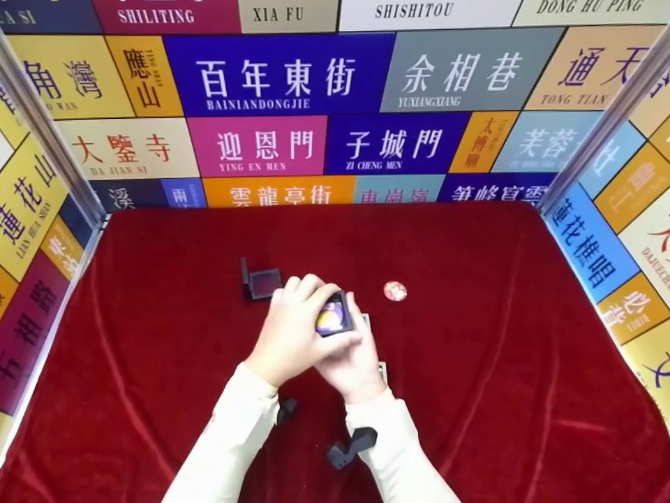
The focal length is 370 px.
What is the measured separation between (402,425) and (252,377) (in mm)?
203

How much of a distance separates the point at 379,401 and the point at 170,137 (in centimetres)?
69.8

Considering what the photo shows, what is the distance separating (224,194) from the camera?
0.939m

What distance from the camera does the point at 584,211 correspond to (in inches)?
38.24

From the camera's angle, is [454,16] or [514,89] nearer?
[454,16]

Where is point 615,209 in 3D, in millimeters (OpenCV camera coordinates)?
(605, -92, 881)

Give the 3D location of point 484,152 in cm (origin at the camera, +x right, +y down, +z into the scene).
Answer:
(35.4, -23.5, 93.0)

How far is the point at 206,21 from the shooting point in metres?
0.609

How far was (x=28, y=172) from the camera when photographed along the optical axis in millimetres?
693

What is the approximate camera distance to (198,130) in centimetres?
79.1

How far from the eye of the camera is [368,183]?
38.03 inches

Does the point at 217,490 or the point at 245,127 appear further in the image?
the point at 245,127

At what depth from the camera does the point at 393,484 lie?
46.4 centimetres

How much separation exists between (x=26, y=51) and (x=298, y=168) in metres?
0.577

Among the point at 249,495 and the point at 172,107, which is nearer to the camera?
the point at 249,495

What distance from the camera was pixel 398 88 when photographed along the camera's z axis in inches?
30.22

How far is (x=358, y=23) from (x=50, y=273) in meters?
0.817

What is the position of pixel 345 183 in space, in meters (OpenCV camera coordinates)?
(0.024, -0.174, 0.958)

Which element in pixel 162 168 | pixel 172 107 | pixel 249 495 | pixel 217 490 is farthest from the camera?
pixel 162 168

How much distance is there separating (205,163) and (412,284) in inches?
22.08

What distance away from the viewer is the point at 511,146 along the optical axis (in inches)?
36.29

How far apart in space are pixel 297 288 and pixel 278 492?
13.18 inches

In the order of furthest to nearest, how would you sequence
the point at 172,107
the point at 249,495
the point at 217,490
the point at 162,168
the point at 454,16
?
the point at 162,168, the point at 172,107, the point at 454,16, the point at 249,495, the point at 217,490
